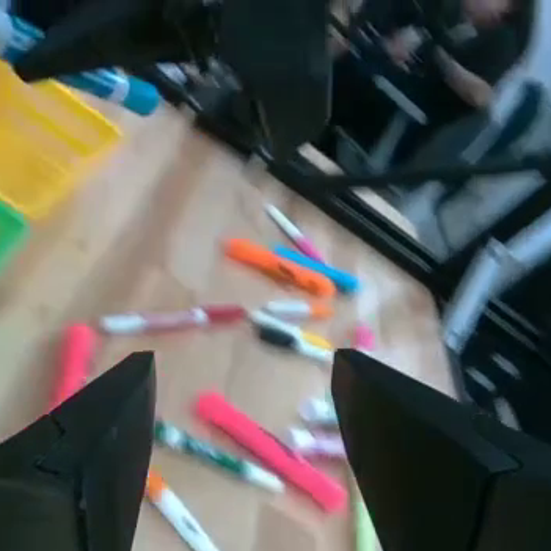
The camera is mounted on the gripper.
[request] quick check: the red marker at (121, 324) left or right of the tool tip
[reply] left
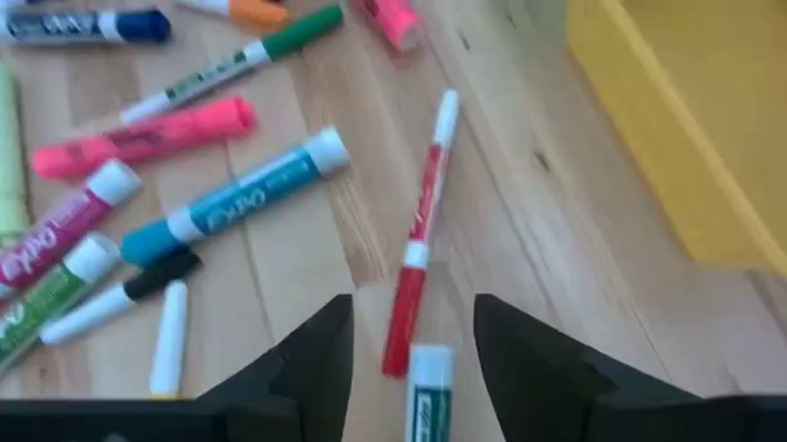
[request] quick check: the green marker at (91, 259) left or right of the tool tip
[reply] left
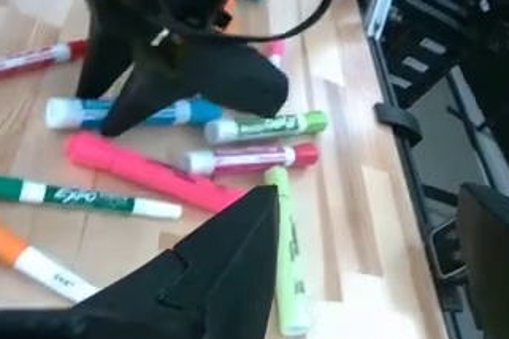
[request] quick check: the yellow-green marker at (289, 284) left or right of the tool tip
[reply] left
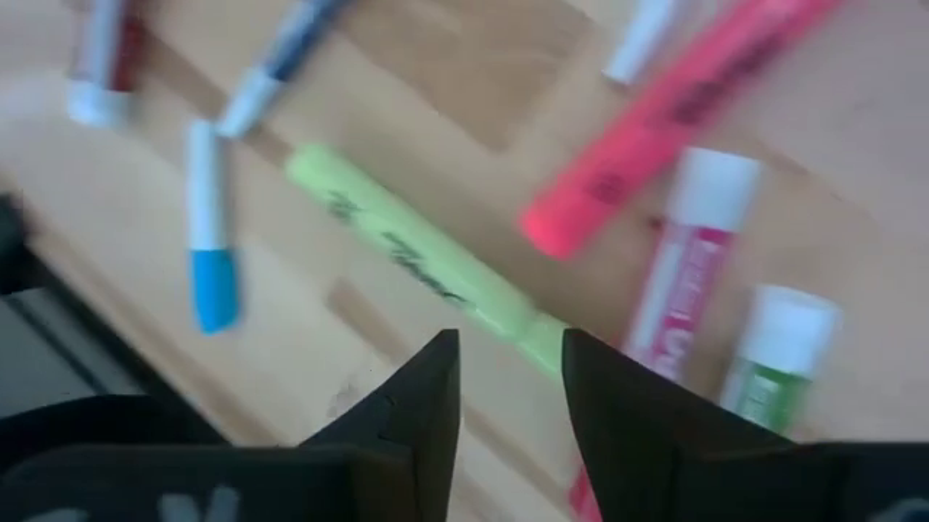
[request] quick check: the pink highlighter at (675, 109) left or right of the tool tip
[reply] right
